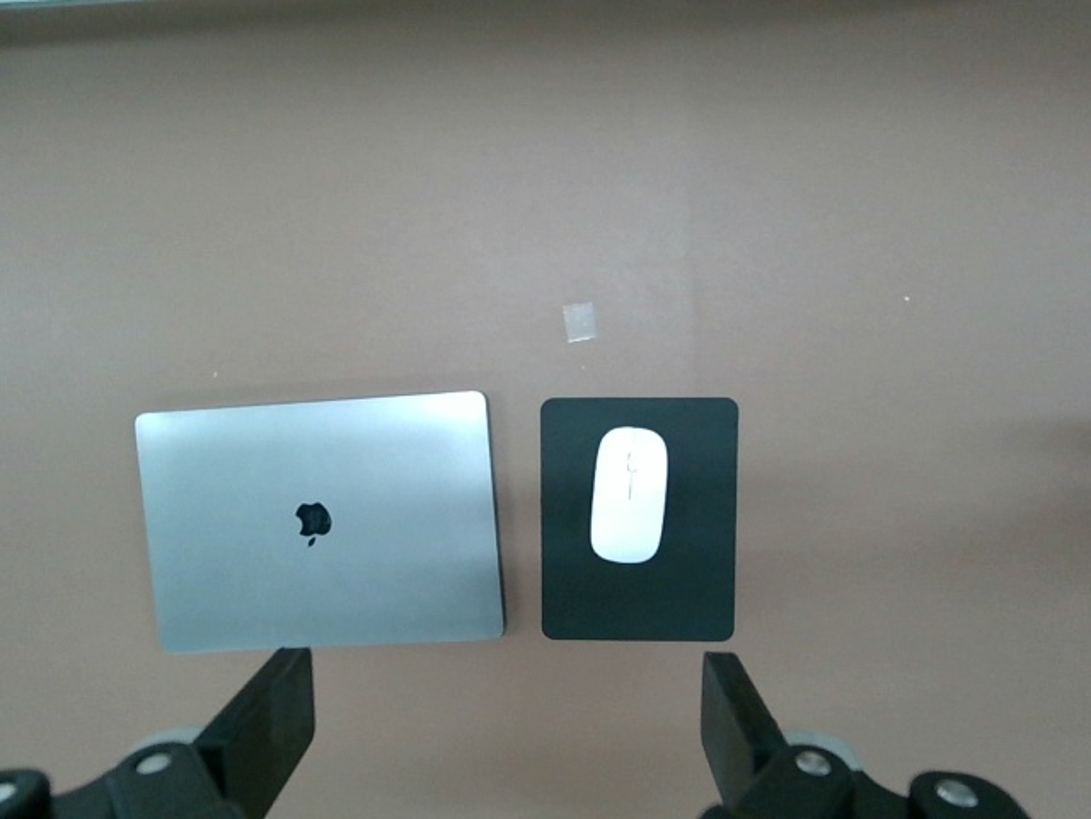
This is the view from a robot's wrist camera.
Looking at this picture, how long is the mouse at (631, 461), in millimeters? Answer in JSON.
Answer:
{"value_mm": 112}
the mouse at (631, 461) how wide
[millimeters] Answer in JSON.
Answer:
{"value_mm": 58}
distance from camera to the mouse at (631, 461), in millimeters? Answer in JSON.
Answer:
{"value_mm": 532}
